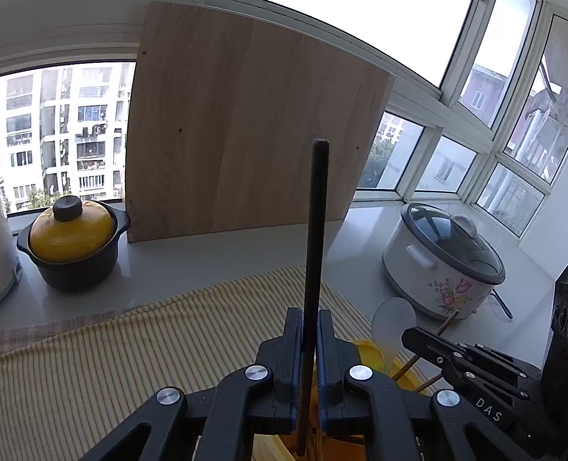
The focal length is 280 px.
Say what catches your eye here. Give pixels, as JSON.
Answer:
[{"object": "dark chopstick", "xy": [316, 231]}, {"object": "striped cloth", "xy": [76, 392]}]

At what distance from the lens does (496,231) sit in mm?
1233

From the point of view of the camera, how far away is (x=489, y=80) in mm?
935

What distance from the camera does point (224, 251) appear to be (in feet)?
1.732

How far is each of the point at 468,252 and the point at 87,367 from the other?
0.651 m

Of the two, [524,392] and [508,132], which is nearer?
[524,392]

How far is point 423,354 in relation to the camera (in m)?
0.179

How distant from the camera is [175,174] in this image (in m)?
0.454

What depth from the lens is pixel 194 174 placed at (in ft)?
1.556

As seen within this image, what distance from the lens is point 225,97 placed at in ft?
1.389

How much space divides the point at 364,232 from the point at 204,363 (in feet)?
1.832

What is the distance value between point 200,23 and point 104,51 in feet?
0.521

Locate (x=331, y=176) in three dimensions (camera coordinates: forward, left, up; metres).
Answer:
(0.653, -0.110, 0.128)

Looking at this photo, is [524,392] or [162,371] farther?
[162,371]

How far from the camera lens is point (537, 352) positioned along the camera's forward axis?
1.602 ft

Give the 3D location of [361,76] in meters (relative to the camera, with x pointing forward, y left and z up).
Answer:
(0.529, -0.159, 0.335)

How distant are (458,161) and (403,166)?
0.529 meters

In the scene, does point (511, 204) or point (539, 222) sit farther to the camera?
point (511, 204)
